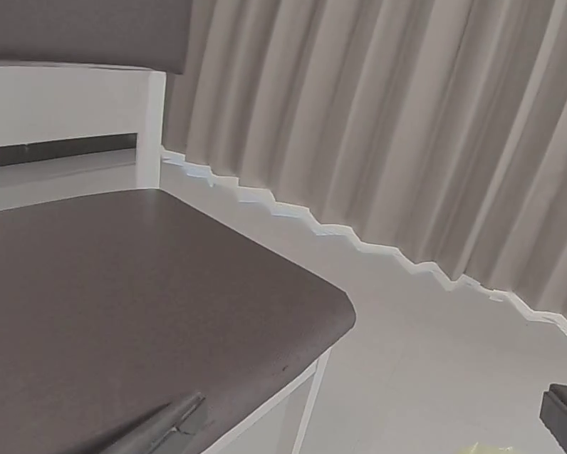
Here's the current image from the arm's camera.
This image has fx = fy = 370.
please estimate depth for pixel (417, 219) about 1.425 meters
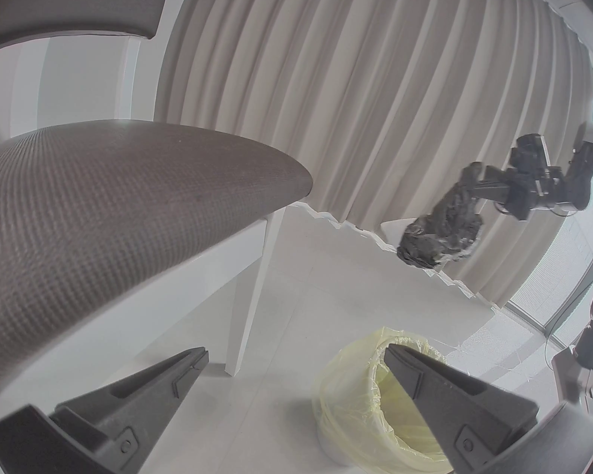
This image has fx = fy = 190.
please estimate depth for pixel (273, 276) about 0.681 meters
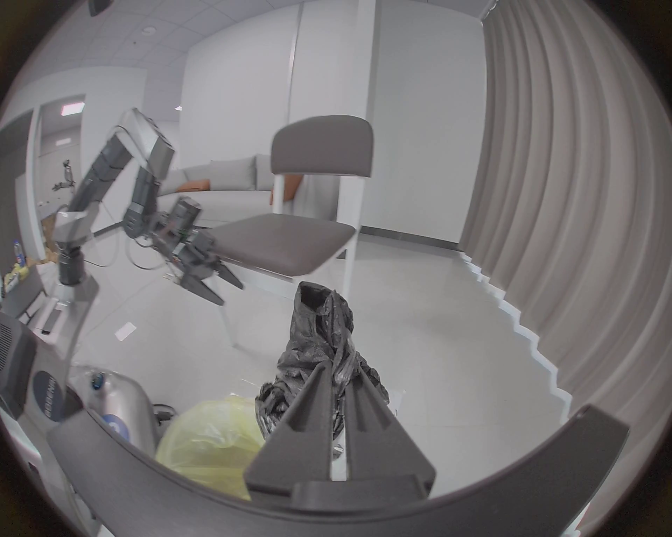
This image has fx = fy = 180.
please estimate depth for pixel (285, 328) about 0.727 meters
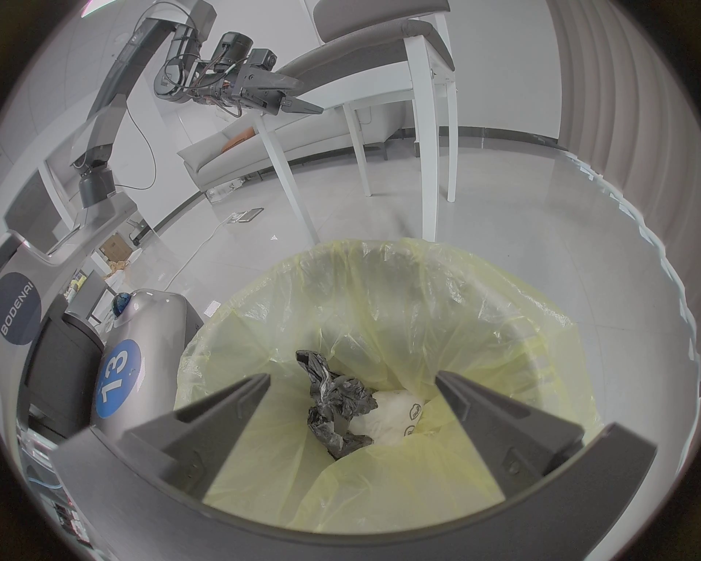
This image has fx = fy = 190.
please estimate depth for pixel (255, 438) about 0.102 meters
